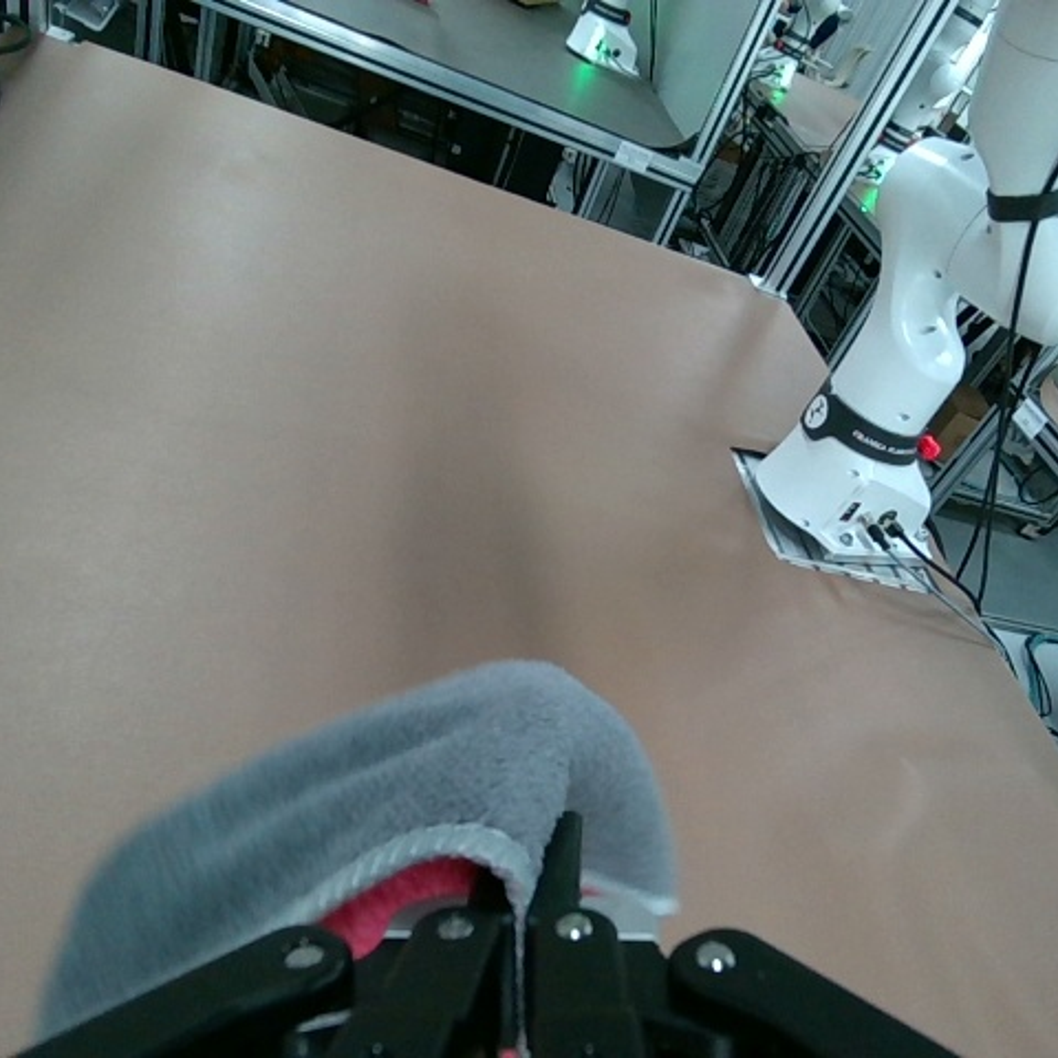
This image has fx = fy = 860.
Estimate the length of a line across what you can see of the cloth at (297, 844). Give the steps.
Physical span ≈ 11.2 cm
Opposite edges: (87, 887), (651, 774)
Apparent span = √((651 - 87)² + (887 - 774)²) = 575 px
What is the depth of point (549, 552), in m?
0.78
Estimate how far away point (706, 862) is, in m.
0.59
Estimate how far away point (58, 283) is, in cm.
78.8
